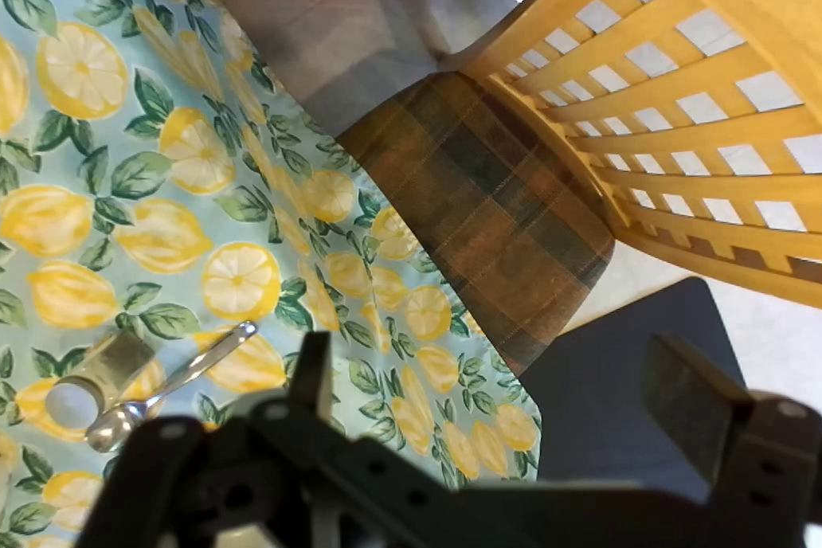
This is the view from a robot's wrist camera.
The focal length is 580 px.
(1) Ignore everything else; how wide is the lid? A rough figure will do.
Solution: 4 centimetres
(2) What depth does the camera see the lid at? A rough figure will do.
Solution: 46 centimetres
